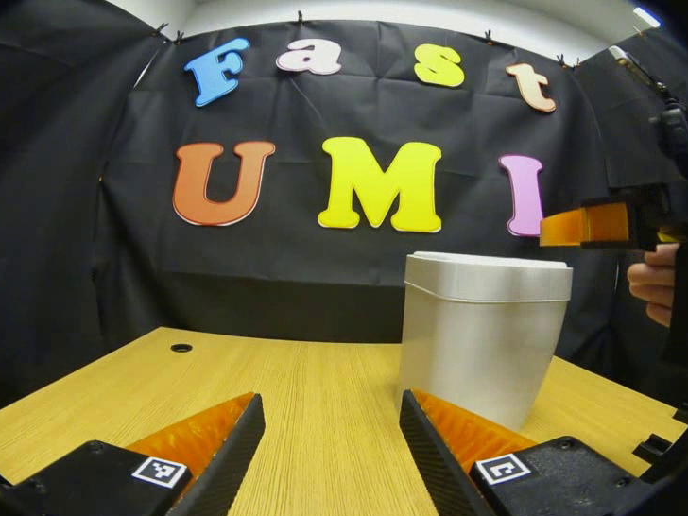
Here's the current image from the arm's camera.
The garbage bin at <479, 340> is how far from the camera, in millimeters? 289 mm.
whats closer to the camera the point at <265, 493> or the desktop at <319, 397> The point at <265, 493>.
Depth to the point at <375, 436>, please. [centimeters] 35.5 cm.
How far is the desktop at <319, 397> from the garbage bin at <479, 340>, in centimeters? 30.5 cm.
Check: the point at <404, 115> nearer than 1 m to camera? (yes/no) Yes.
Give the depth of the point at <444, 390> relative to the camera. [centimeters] 30.2 cm.
